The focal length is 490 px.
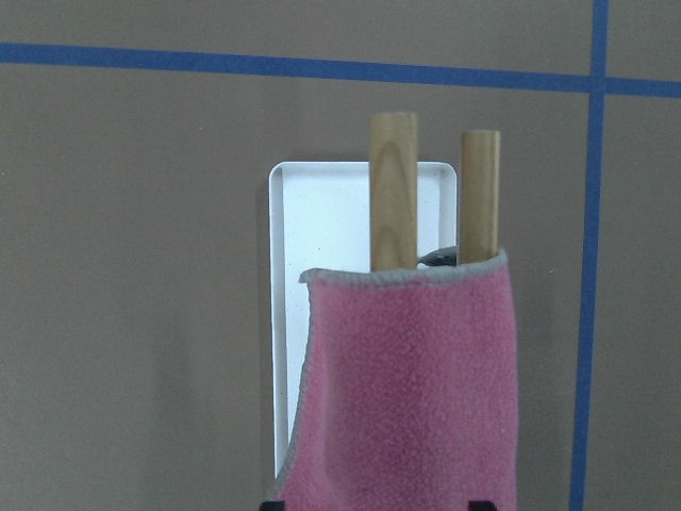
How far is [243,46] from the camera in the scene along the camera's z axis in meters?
0.267

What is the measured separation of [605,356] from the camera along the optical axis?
1.031 feet

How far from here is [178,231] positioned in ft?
0.886

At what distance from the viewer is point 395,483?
15.7cm

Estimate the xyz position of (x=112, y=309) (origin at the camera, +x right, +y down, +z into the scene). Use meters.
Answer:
(-0.124, 0.028, 0.269)

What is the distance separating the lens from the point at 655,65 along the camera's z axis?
302 millimetres

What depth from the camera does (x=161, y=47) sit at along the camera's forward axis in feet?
0.857

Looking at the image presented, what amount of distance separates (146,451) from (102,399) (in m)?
0.038

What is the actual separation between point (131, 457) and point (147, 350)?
0.201ft

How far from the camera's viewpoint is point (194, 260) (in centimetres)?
27.3

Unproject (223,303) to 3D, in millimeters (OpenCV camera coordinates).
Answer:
(-65, 25, 277)

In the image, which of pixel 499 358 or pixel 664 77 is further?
pixel 664 77

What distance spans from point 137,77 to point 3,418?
7.74 inches

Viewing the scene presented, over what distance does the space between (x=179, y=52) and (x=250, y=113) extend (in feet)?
0.157

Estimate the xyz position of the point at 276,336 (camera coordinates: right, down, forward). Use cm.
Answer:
(-3.7, 4.5, 28.1)

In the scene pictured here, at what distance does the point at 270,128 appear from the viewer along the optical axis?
0.273 m

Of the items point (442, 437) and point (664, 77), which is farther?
point (664, 77)

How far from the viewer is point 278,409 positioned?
0.285 meters

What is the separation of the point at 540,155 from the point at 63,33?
10.68 inches

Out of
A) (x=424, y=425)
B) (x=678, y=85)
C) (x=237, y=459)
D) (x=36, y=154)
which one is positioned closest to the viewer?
(x=424, y=425)

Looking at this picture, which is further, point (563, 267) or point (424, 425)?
point (563, 267)

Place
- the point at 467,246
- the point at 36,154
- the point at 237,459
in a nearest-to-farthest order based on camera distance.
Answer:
the point at 467,246 < the point at 36,154 < the point at 237,459

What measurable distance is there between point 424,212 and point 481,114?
0.218ft
